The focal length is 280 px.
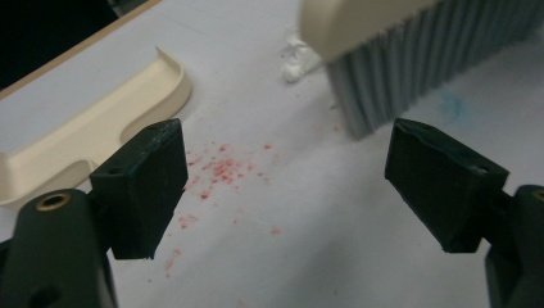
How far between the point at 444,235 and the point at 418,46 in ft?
0.360

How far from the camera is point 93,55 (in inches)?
13.77

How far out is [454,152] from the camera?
0.075 meters

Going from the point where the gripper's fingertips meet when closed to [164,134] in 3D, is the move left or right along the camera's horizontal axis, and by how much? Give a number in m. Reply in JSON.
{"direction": "left", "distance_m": 0.040}

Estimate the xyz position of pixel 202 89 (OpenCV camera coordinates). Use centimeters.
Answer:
(-6.1, -5.6, 24.0)

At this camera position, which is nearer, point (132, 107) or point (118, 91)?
point (132, 107)

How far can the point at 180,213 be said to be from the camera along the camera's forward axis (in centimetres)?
17.0

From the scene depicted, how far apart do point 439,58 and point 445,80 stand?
22 mm

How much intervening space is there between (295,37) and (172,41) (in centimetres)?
15.0

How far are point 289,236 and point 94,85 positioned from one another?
0.283 meters

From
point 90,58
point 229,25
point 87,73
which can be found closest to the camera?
point 229,25

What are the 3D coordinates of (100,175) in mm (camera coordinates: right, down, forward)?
(-43, 5, 69)

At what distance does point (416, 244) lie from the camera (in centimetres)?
12.5

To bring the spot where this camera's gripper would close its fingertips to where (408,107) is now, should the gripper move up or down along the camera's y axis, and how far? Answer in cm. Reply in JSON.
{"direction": "up", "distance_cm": 2.4}

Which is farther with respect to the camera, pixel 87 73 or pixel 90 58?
pixel 90 58

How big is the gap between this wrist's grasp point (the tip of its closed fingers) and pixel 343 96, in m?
0.055

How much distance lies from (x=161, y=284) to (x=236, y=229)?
49 mm

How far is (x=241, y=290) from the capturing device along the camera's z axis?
0.439 ft

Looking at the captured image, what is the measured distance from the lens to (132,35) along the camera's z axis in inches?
13.89

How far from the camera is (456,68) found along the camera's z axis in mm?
172

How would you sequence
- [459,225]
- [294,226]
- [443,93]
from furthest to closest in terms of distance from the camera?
[443,93]
[294,226]
[459,225]

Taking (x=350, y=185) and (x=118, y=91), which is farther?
(x=118, y=91)

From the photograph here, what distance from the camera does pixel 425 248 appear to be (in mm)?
123

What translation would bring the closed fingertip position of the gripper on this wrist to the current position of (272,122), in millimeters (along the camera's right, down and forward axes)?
(-4, -17, 86)

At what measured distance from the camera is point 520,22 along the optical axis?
0.557ft

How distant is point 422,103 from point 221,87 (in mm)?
152

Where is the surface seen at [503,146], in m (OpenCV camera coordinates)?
(0.117, -0.004, 0.140)
